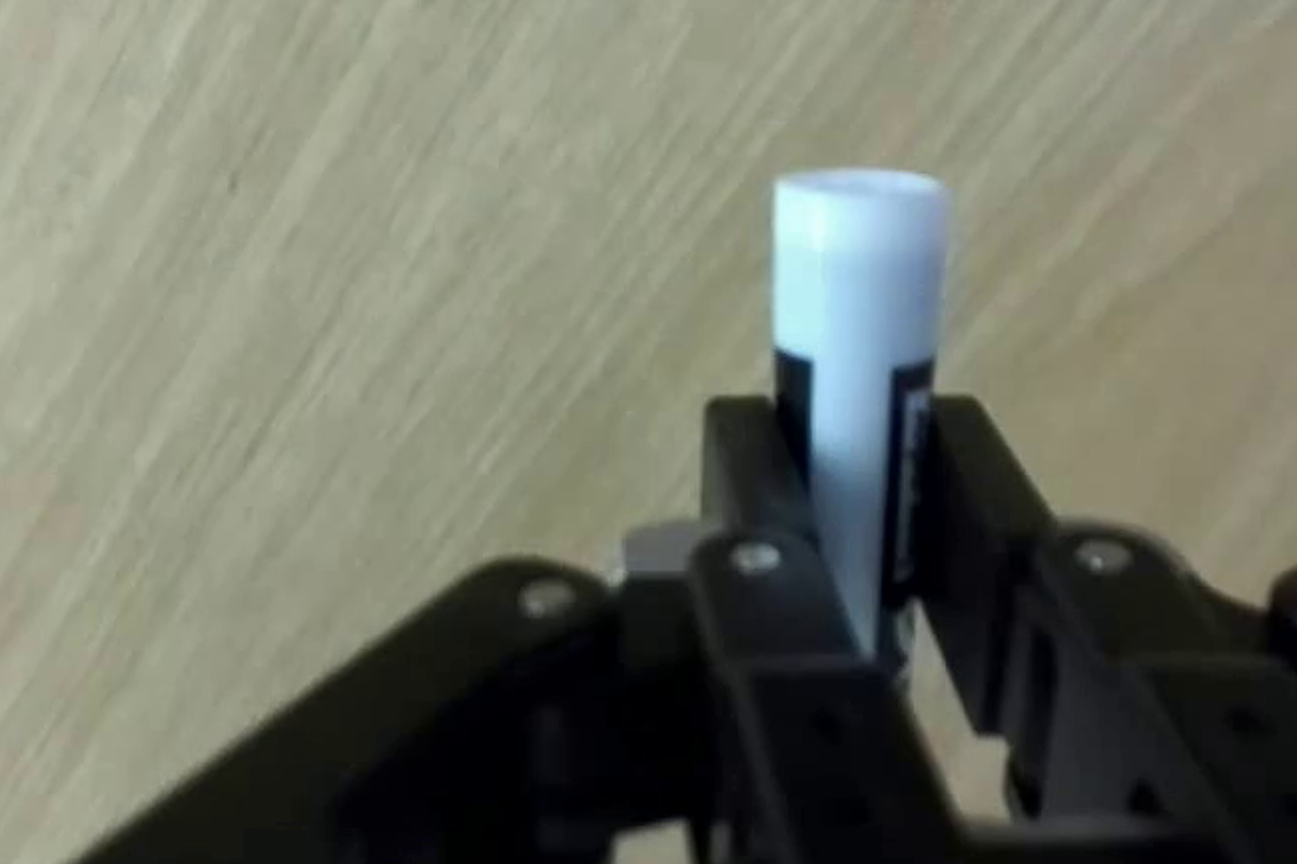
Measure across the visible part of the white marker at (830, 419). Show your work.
Physical size ≈ 1.5 cm
Opposite edges: (778, 418), (926, 422)
Size in pixels = sqrt((926 - 778)^2 + (422 - 418)^2) = 148 px
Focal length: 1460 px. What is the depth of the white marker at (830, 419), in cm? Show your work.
Distance = focal length * physical size / size in pixels = 1460 * 1.5 / 148 = 14.8 cm
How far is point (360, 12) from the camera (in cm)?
28.2
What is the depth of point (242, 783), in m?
0.098
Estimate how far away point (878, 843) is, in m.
0.086
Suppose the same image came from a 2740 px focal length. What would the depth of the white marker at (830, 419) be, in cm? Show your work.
Distance = focal length * physical size / size in pixels = 2740 * 1.5 / 148 = 27.8 cm
